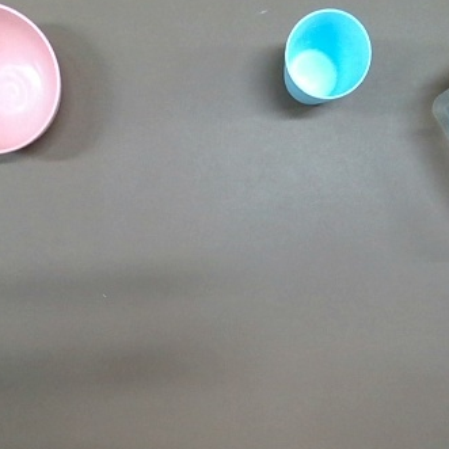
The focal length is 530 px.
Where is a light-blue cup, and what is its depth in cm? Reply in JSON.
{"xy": [328, 53], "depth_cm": 52.5}
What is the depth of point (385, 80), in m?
0.537
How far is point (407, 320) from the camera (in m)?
0.577
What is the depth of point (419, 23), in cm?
52.9
